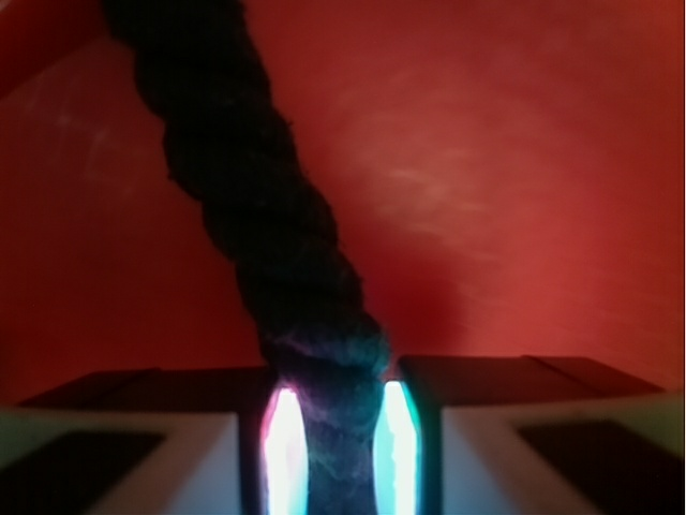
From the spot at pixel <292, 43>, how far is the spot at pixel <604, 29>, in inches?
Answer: ~2.8 inches
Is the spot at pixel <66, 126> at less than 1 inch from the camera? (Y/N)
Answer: N
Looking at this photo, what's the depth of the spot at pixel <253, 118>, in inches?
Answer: The depth is 2.6 inches.
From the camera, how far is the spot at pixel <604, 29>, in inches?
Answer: Close to 2.9 inches.
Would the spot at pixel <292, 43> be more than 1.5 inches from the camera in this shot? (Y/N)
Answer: Y
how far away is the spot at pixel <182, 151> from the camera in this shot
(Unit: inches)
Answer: Roughly 2.6 inches.
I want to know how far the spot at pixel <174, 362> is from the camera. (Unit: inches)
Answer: Maybe 3.5 inches.
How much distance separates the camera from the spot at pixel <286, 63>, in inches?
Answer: Its depth is about 2.8 inches.
